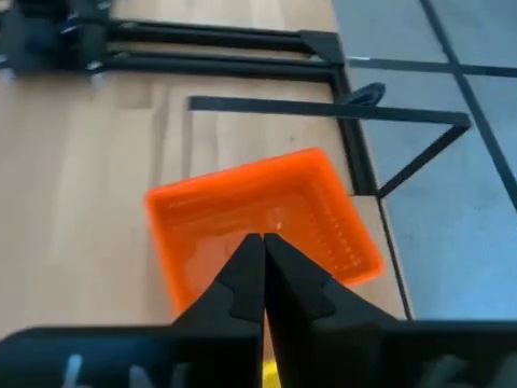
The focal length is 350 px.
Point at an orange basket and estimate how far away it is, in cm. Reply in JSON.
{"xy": [280, 195], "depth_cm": 32.2}
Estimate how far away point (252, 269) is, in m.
0.078
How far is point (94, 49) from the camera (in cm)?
43.3
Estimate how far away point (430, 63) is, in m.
1.864
